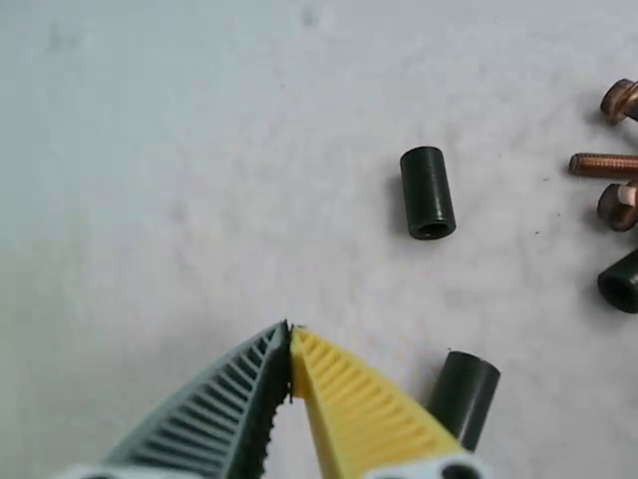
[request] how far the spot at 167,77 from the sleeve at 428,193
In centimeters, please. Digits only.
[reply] 14.3
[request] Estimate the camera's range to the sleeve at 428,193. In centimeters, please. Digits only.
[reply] 17.3
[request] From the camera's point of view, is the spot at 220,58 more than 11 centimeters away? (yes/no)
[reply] yes
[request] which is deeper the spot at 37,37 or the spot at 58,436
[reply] spot at 37,37
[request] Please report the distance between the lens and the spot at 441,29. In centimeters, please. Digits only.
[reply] 22.9
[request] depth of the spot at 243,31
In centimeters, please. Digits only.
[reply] 23.7
